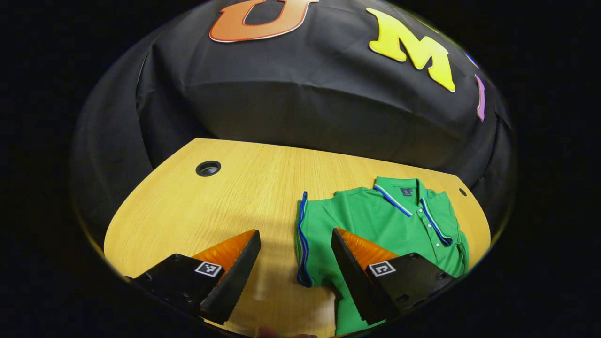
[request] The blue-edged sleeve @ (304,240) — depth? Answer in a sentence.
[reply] From the viewpoint of this photo, the blue-edged sleeve @ (304,240) is 0.158 m away.
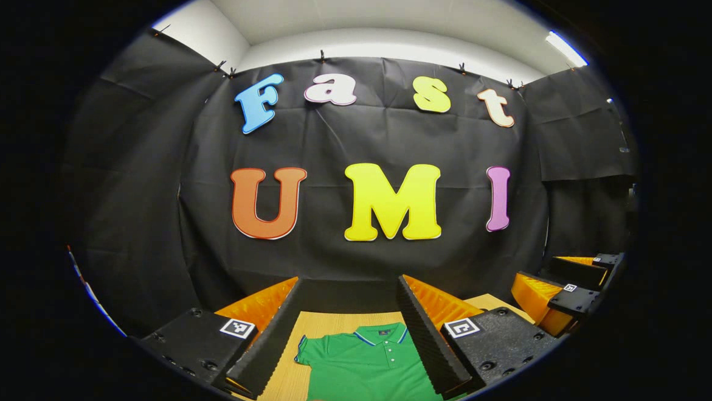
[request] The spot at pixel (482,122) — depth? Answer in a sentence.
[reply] From the viewpoint of this photo, the spot at pixel (482,122) is 0.638 m away.
